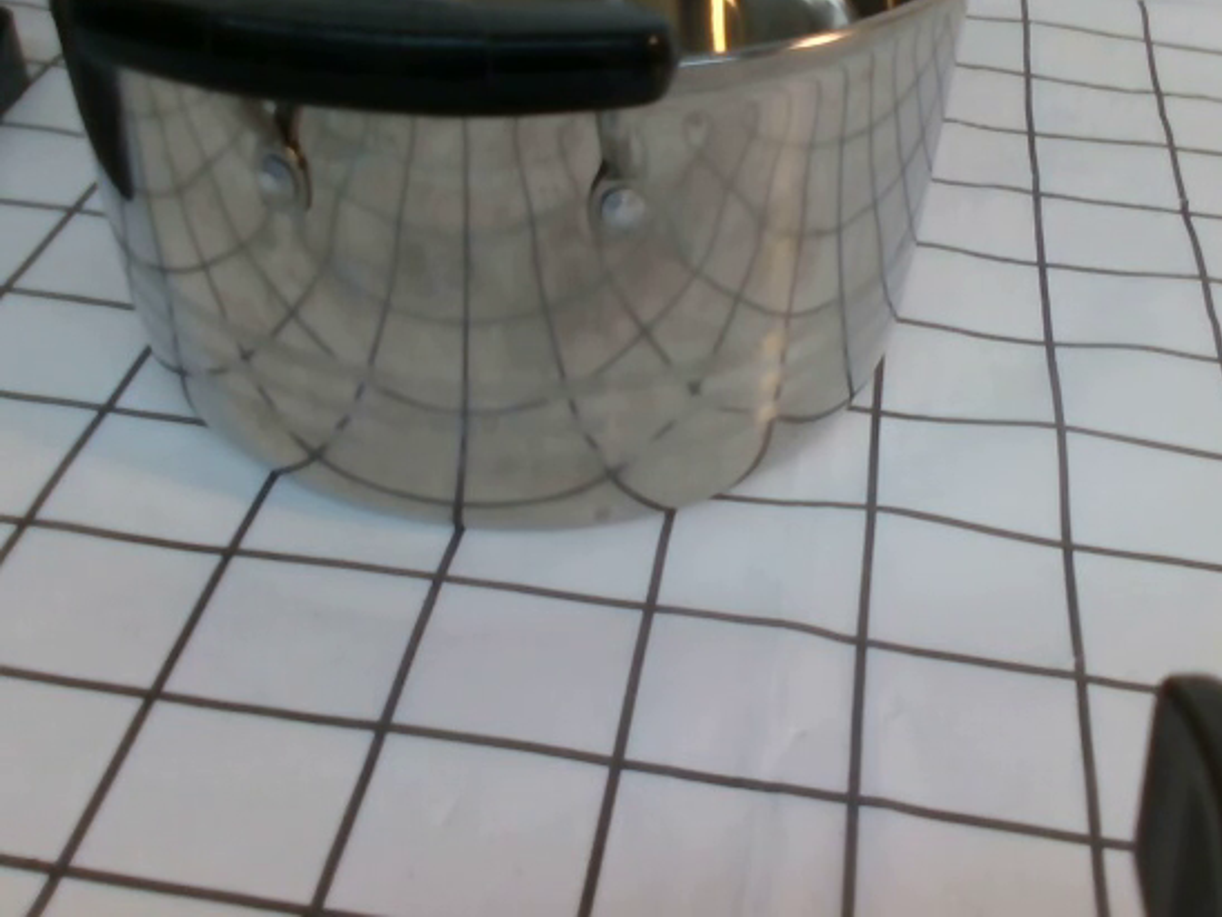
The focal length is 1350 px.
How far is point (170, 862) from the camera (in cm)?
25.2
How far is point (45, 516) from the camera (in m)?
0.310
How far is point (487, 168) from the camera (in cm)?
23.9
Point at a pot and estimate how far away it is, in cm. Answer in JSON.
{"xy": [518, 157], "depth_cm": 23.7}
